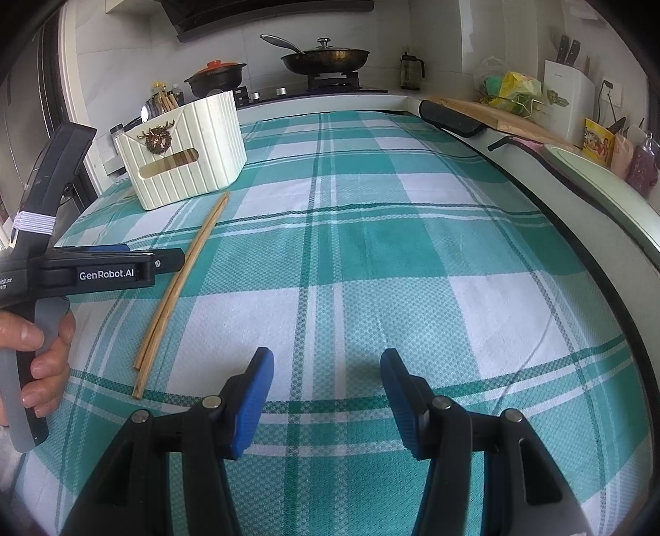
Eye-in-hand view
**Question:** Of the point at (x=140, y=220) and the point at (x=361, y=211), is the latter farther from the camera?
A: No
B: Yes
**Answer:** A

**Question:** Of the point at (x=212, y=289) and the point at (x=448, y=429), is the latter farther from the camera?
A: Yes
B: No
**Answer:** B

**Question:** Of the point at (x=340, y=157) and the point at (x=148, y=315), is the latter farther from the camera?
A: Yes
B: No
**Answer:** B

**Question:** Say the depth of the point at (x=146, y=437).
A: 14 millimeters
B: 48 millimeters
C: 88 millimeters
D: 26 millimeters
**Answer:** B

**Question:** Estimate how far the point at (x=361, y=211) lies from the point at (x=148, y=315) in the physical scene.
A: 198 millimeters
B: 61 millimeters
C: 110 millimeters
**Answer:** A

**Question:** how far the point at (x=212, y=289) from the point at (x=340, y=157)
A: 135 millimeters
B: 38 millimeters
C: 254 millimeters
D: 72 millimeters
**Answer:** C

